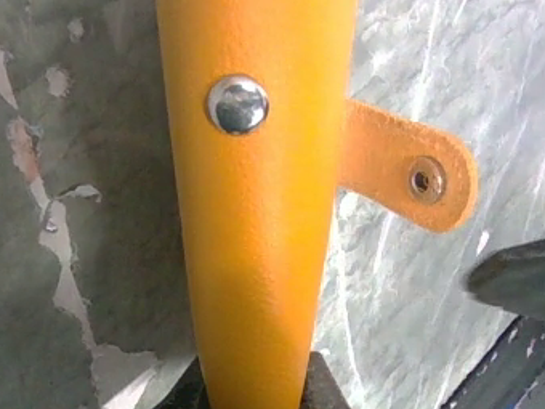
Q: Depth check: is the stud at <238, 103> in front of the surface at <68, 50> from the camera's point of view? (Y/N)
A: Y.
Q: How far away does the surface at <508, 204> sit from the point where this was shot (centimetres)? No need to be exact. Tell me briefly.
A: It's 29 cm away.
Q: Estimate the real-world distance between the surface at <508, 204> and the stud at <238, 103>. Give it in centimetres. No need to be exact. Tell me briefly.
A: It comes to 23 cm.
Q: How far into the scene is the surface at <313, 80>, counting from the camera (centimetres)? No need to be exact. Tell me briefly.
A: Estimated at 8 cm.
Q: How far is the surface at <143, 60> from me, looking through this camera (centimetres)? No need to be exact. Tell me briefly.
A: Roughly 13 cm.
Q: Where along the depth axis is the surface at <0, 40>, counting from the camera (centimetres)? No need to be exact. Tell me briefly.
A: Close to 11 cm.
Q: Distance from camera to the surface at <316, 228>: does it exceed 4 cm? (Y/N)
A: Y.
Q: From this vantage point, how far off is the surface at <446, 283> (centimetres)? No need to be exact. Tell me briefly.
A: Estimated at 26 cm.
